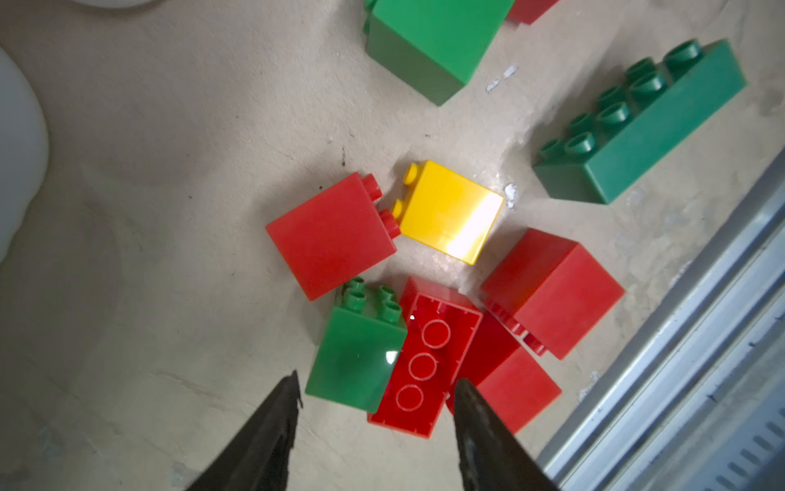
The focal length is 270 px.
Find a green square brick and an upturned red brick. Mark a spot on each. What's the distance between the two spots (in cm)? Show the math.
Green square brick: pixel (357, 357), depth ≈ 11.5 cm
Upturned red brick: pixel (424, 361), depth ≈ 13.1 cm
Difference in the image plane ≈ 3.2 cm
Depth difference = 13.1 - 11.5 = 1.6 cm
Distance = √(difference in the image plane² + depth difference²) = √(3.2² + 1.6²) = 3.6 cm
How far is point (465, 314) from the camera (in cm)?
12.8
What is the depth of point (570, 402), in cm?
16.5
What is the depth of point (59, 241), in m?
0.126
